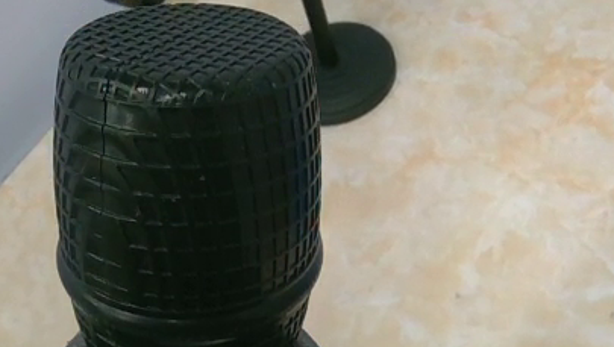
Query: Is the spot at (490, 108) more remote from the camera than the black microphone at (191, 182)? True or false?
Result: true
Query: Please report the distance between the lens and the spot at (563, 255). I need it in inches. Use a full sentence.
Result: The distance between the lens and the spot at (563, 255) is 19.4 in.
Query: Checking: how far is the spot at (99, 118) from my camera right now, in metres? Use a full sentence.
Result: The z-distance from the camera to the spot at (99, 118) is 0.086 m.
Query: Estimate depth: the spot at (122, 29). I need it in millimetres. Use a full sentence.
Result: Along the camera's viewing axis, the spot at (122, 29) is 96 mm out.
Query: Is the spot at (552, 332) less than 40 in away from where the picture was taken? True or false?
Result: true
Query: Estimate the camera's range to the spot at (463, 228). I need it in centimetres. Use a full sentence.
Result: The spot at (463, 228) is at a depth of 52.2 cm.
